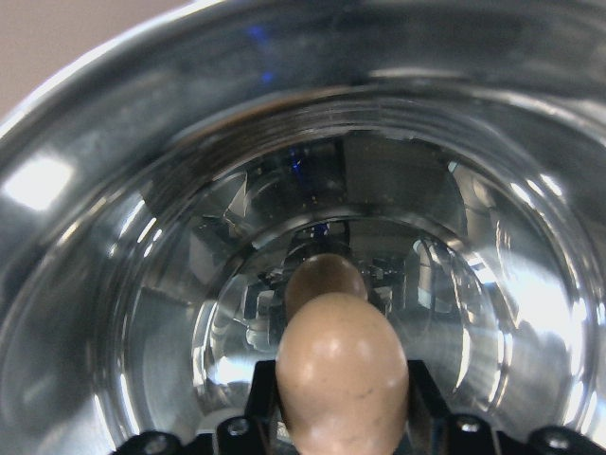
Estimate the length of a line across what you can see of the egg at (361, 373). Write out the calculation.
Real size: about 4.2 cm
Endpoints: (276, 373), (407, 373)
Size in pixels = 407 - 276 = 131 px
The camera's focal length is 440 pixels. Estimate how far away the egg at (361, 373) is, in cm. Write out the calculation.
Depth = focal length * real size / size in pixels = 440 * 4.2 / 131 = 14.1 cm
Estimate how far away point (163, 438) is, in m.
0.11
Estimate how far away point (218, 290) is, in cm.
19.4
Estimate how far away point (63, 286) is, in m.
0.13
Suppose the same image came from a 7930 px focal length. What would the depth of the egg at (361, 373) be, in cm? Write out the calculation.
Depth = focal length * real size / size in pixels = 7930 * 4.2 / 131 = 254.2 cm
